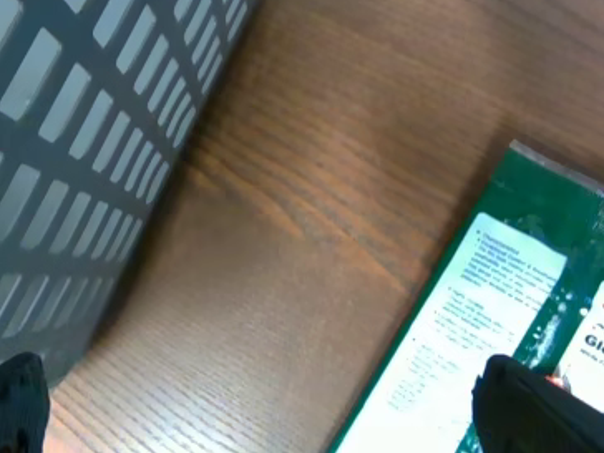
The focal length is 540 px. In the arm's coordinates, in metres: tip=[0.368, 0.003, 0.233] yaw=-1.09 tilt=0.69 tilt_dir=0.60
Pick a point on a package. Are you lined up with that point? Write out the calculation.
Package: pixel (578, 286)
Going straight down, the gripper lands at: (292, 341)
Error right in the picture ≈ 0.150 m
Error up in the picture ≈ 0.031 m
Picture right, in the arm's axes = (cos(yaw), sin(yaw)) = (cos(-1.09), sin(-1.09)) = (0.462, -0.887)
Picture up, in the arm's axes = (-sin(yaw), cos(yaw)) = (0.887, 0.462)
Move = error right · picture right + error up · picture up = 0.150 · (0.462, -0.887) + 0.031 · (0.887, 0.462) = (0.097, -0.119) m
New position = tip + move = (0.368, 0.003) + (0.097, -0.119) = (0.465, -0.116) m
Distance to move = √(0.097² + (-0.119)²) = 0.154 m
Lined up (within 0.02 m)? 0.154 ≥ 0.02, so no
